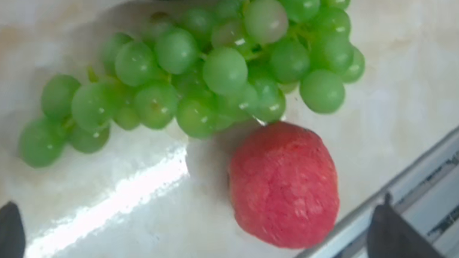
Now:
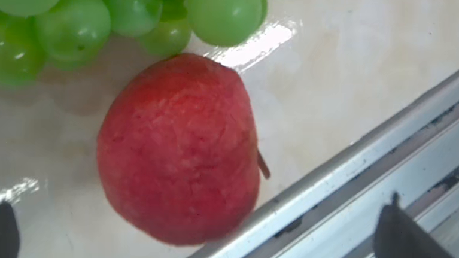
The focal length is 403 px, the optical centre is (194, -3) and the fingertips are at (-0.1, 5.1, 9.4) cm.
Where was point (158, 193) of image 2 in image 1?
[283, 208]
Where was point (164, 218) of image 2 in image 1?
[286, 226]
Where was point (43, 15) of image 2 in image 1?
[229, 96]
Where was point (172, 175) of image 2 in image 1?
[291, 197]
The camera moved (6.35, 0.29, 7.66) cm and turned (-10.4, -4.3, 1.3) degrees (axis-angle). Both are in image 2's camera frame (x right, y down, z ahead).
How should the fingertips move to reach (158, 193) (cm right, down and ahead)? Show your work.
Match in image 1: (283, 208)
Lens distortion: small
Without the rotation = (283, 208) rotated by (10.4, 4.3, -1.3) degrees = (311, 123)
Shift in x = 311 - 158 = 153 px
Pixels from centre = 311 - 194 = 117 px
Depth = (focal length × move right - pixels from centre × move ahead) / shift = (403 × 6.35 - 117 × 7.66) / 153 = (2559.05 - 896.22) / 153 = 1662.83 / 153 = 10.9 cm
Right of the camera ≈ -1.0 cm
Down from the camera ≈ 4.9 cm
From the fingertips = (right, down, depth) - fingertips = (-1.0, 4.9, 10.9) - (-0.1, 5.1, 9.4) = (-0.9, -0.2, 1.5) cm
Would the fingertips close on that exact spot? maybe
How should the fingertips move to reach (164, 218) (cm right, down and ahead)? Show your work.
Match in image 1: (286, 226)
Lens distortion: small
Without the rotation = (286, 226) rotated by (10.4, 4.3, -1.3) degrees = (314, 138)
Shift in x = 314 - 164 = 150 px
Pixels from centre = 314 - 194 = 120 px
Depth = (focal length × move right - pixels from centre × move ahead) / shift = (403 × 6.35 - 120 × 7.66) / 150 = (2559.05 - 919.2) / 150 = 1639.85 / 150 = 10.9 cm
Right of the camera ≈ -0.8 cm
Down from the camera ≈ 5.6 cm
From the fingertips = (right, down, depth) - fingertips = (-0.8, 5.6, 10.9) - (-0.1, 5.1, 9.4) = (-0.7, 0.5, 1.5) cm
Would the fingertips close on that exact spot? maybe
